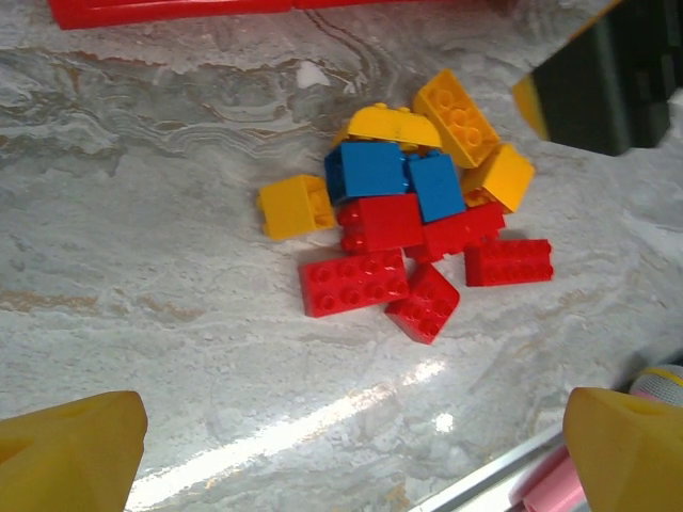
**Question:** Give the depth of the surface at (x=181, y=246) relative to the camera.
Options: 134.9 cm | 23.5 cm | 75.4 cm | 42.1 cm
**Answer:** 23.5 cm

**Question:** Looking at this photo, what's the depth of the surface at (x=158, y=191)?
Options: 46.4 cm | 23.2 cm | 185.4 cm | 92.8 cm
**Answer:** 23.2 cm

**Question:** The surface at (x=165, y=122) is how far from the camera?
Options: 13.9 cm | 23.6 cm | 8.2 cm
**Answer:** 23.6 cm

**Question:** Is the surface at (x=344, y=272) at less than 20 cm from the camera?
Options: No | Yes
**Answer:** No

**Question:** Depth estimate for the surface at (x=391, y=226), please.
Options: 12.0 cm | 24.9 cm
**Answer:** 24.9 cm

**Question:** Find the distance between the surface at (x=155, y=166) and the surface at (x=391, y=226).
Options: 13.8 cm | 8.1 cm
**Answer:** 13.8 cm

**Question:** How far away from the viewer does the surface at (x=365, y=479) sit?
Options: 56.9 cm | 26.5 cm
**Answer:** 26.5 cm

